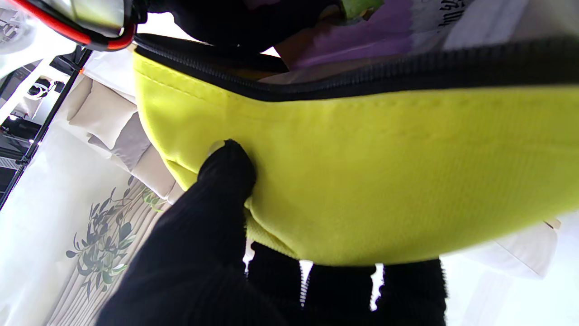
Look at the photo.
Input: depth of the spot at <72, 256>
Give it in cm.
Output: 72.4
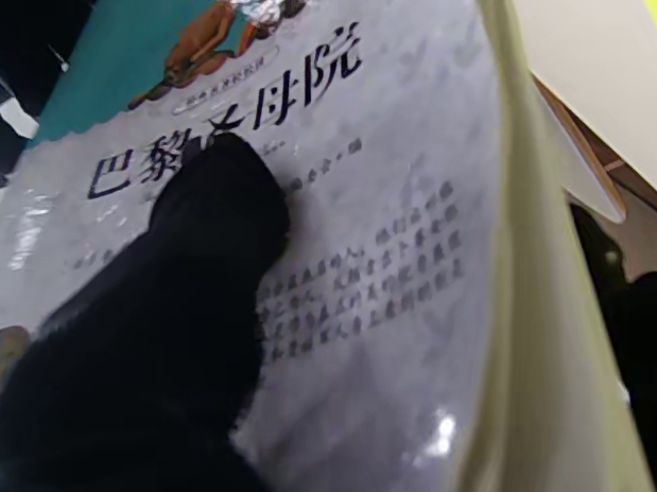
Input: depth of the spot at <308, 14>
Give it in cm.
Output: 13.5
